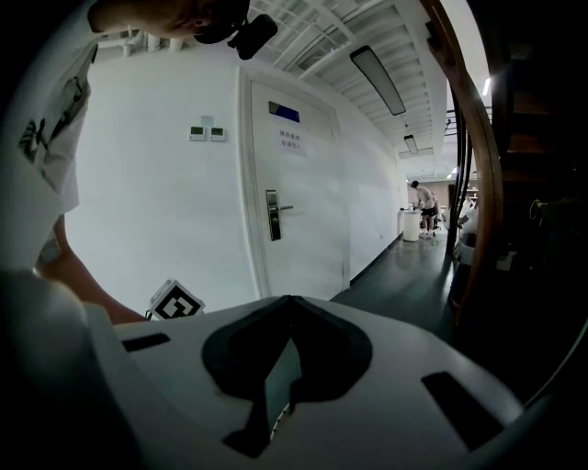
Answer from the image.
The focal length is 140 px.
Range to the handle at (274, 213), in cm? about 91.9 centimeters
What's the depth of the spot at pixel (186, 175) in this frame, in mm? about 582 millimeters
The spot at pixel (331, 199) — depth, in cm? about 127.2 centimeters
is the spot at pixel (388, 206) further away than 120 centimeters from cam yes
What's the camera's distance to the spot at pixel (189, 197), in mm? about 607 millimeters
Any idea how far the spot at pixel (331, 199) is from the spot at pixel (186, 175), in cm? about 114.4 centimeters
